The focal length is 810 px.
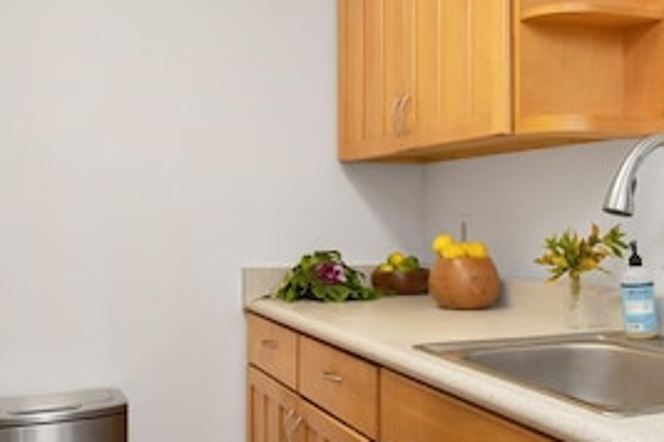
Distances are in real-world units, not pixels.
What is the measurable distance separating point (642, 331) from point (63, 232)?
1.70 meters

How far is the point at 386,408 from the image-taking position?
1.59 metres

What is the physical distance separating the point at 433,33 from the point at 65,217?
1243mm

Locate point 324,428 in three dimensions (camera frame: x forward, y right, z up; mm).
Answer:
(1905, -15, -489)

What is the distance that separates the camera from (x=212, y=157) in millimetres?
2680

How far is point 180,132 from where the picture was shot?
265cm

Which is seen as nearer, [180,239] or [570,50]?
[570,50]

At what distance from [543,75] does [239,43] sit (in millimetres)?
1232

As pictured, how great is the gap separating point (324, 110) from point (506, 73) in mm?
1108

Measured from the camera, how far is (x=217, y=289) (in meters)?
2.67

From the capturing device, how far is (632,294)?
1.69m

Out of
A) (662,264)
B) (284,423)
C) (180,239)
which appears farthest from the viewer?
(180,239)

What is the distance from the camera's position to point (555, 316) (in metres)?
2.07

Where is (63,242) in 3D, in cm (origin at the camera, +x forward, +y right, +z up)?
(251, -81, -7)

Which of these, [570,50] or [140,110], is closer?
[570,50]

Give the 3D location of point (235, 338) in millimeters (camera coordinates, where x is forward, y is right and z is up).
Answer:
(2681, -315, -389)

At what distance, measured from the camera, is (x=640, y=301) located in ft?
5.50

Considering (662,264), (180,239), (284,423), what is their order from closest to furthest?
1. (662,264)
2. (284,423)
3. (180,239)

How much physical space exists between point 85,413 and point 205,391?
50 cm

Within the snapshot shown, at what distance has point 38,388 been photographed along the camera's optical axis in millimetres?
2481

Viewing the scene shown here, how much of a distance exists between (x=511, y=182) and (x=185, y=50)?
1.13 m

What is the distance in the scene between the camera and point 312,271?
8.44ft

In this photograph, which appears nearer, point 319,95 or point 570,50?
point 570,50
